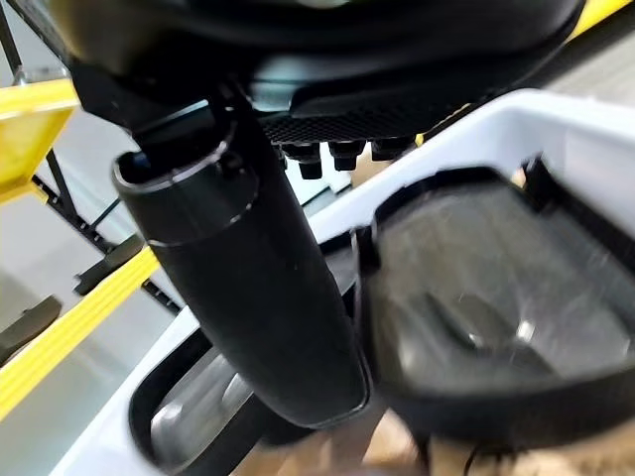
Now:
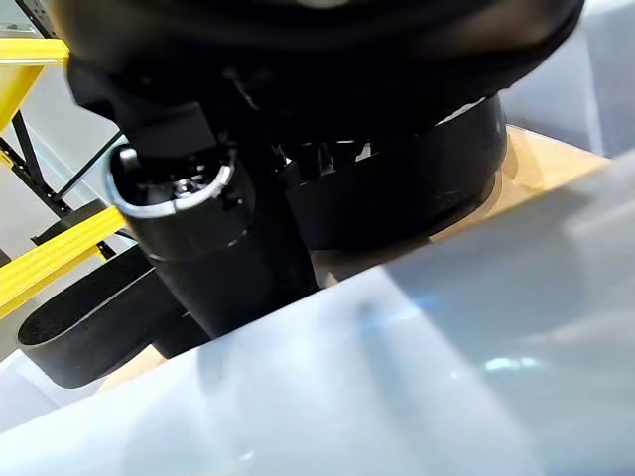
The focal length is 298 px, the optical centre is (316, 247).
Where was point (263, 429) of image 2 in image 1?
out of view
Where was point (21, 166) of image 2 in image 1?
[54, 199]
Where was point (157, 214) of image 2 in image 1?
moved
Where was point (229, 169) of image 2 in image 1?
moved
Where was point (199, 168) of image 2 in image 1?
moved
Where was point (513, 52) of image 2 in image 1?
on the gripper
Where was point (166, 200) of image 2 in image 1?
moved
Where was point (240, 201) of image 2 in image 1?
on the gripper
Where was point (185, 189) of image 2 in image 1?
moved
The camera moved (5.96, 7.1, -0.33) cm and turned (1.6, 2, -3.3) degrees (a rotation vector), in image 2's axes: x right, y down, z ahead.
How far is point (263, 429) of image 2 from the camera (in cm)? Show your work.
Match in image 1: out of view, so can't triangulate
Depth by eye ≈ 6.0 cm
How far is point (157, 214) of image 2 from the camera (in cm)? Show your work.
Match in image 1: it moved, so can't triangulate
Depth by eye ≈ 6.1 cm
